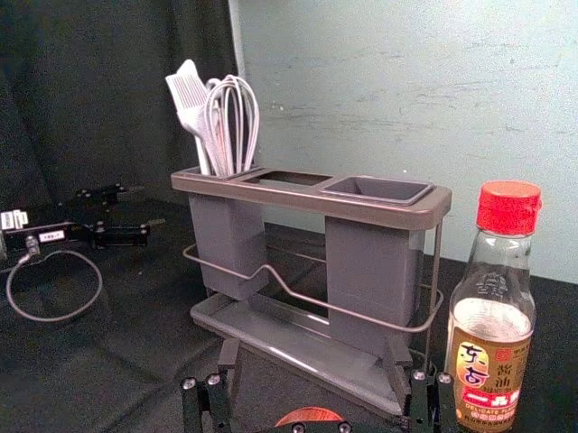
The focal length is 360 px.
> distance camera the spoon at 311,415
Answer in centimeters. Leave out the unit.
23.6
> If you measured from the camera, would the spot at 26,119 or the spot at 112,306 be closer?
spot at 112,306
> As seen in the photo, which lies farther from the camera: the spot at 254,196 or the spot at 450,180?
spot at 450,180
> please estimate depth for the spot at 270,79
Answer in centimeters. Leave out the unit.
88.4
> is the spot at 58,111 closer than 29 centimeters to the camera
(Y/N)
N
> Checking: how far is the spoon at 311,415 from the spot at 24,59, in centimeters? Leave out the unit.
79.9
